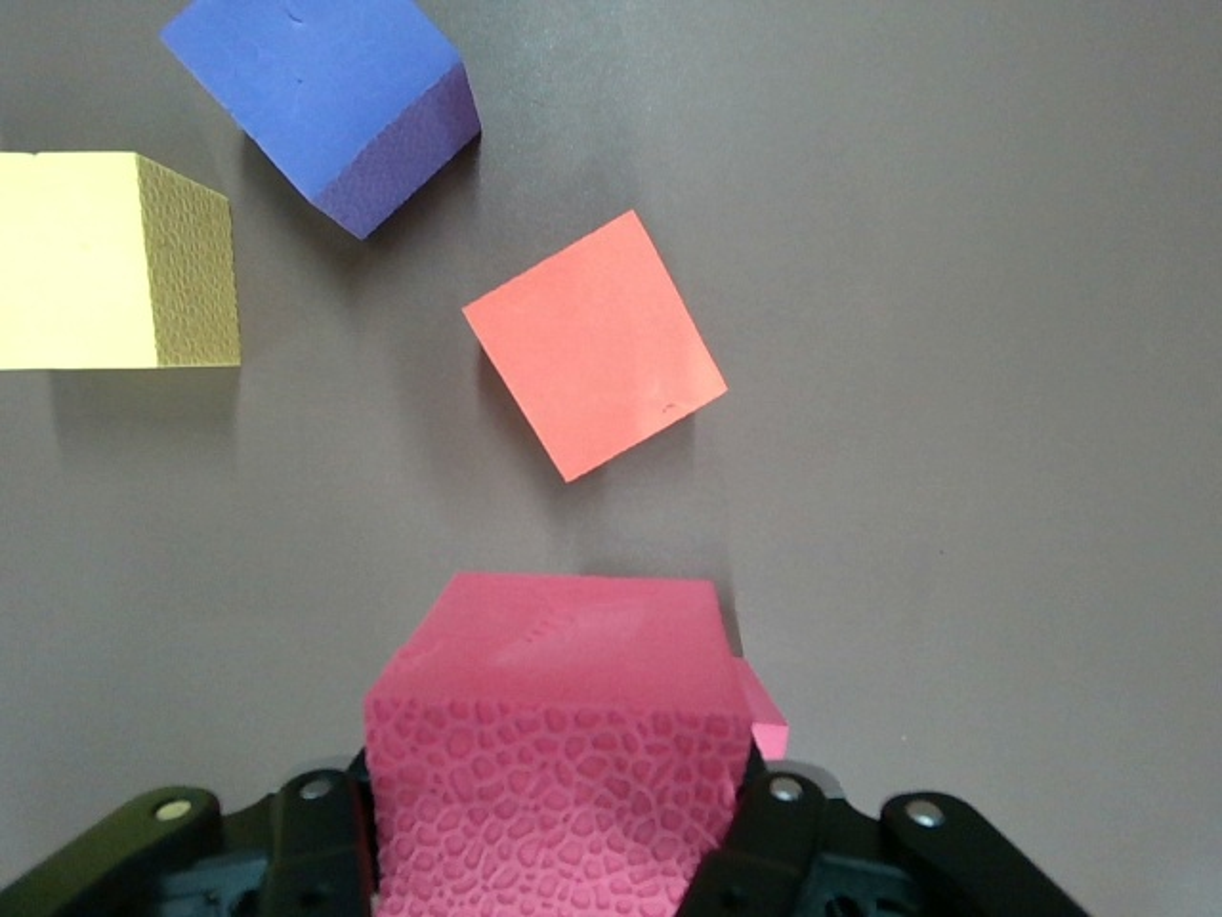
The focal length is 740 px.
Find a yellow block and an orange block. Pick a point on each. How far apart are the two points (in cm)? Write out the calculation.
Yellow block: at (117, 247), depth ≈ 21.0 cm
Orange block: at (592, 339), depth ≈ 22.5 cm
Gap in the image plane ≈ 13.8 cm
Depth gap = 22.5 - 21.0 = 1.5 cm
Total distance = √(gap in the image plane² + depth gap²) = √(13.8² + 1.5²) = 13.9 cm
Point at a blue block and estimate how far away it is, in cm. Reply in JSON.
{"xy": [350, 90], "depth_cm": 21.0}
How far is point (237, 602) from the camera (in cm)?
28.6
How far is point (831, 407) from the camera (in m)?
0.295
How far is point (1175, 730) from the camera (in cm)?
32.8
